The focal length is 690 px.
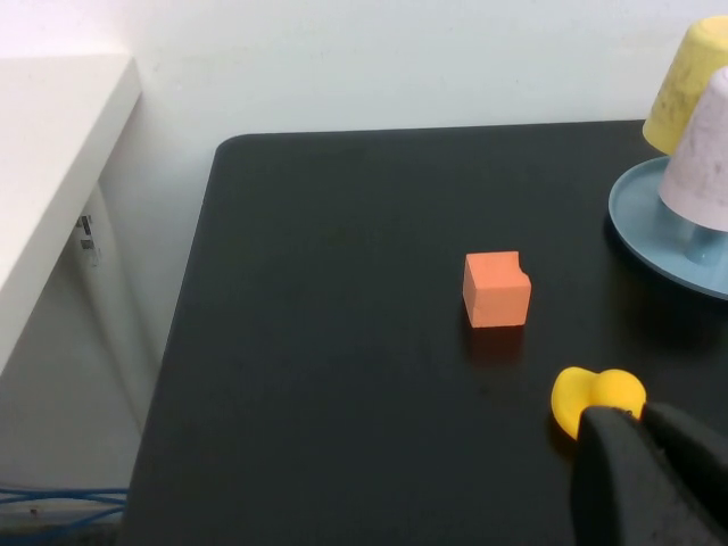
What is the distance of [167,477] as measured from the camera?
37.3 centimetres

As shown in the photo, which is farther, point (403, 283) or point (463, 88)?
point (463, 88)

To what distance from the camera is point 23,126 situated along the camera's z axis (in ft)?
1.752

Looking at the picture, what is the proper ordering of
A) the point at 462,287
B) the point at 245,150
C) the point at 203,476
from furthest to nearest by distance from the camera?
the point at 245,150
the point at 462,287
the point at 203,476

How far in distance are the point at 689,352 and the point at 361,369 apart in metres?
0.209

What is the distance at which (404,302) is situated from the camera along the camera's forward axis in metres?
0.480

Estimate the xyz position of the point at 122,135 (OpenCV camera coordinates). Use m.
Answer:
(-0.232, -0.137, 0.662)

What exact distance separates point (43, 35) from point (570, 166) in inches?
18.58

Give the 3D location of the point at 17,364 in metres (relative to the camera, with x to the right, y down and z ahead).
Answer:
(-0.407, 0.099, 0.814)

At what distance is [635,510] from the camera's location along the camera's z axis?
8.2 cm

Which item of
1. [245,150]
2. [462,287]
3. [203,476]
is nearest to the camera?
[203,476]

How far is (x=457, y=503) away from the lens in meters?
0.361

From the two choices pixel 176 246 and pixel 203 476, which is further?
pixel 176 246

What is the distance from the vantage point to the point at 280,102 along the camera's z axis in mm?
648

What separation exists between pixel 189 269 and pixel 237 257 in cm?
3.5

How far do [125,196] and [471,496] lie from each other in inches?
19.44

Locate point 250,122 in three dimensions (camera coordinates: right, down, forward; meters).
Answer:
(-0.110, -0.150, 0.659)

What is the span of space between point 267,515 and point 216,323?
0.150m

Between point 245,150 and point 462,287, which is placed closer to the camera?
point 462,287

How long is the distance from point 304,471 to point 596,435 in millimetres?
291

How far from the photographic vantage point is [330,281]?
496 millimetres

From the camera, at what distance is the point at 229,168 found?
2.012ft

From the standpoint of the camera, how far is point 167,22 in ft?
1.960
